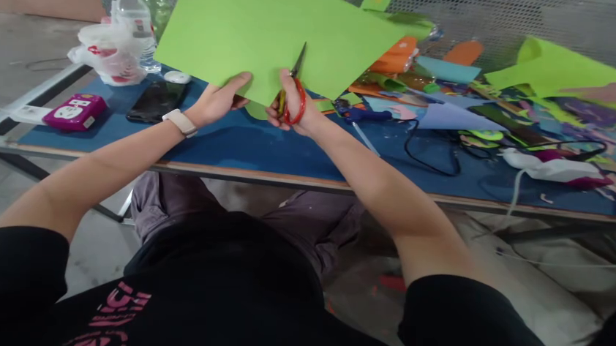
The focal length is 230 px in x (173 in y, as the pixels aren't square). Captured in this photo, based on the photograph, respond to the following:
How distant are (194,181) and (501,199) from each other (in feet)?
2.111

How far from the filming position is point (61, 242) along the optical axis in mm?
212

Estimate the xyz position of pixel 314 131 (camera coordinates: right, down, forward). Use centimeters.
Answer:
(0.9, -8.3, 35.8)

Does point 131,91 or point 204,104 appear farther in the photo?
point 131,91

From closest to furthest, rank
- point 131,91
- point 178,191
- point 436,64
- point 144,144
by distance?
point 144,144, point 131,91, point 178,191, point 436,64

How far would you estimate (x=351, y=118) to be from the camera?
20.14 inches

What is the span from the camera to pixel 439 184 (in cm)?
49.2

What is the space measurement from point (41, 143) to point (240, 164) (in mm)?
337

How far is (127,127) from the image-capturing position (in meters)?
0.329

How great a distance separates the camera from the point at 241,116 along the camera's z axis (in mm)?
435

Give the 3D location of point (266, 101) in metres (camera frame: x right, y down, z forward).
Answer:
(-0.063, -0.149, 0.346)

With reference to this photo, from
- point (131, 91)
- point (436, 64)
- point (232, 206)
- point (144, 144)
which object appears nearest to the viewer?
point (144, 144)

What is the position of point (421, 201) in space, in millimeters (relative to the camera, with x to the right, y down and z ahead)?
(148, 49, 387)

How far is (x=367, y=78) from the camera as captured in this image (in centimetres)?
64.3

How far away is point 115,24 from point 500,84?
3.322 ft

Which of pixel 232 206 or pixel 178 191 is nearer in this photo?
pixel 178 191

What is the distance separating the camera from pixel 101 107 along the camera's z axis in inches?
12.71

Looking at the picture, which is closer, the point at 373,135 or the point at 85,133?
the point at 85,133

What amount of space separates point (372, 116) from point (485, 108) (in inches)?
18.37

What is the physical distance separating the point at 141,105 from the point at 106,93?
104 millimetres

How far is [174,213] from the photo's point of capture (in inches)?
19.99

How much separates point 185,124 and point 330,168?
0.262m

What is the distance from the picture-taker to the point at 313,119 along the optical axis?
1.135 feet
